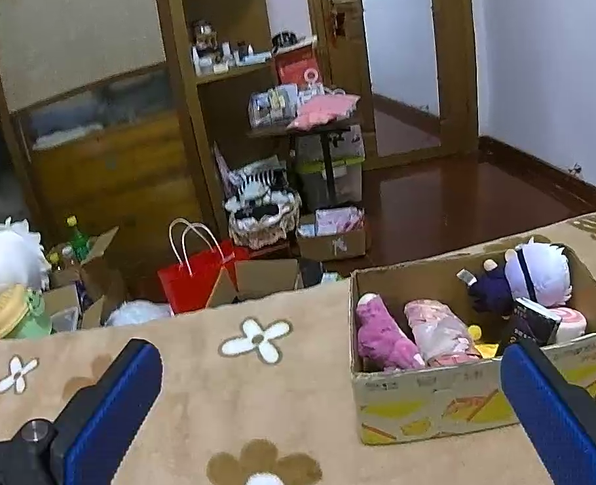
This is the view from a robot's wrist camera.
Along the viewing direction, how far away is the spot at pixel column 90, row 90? 1.19 metres
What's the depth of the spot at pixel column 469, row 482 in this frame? 0.29 metres
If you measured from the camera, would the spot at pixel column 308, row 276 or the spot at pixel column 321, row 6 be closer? the spot at pixel column 308, row 276
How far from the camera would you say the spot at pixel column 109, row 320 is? 0.99 metres
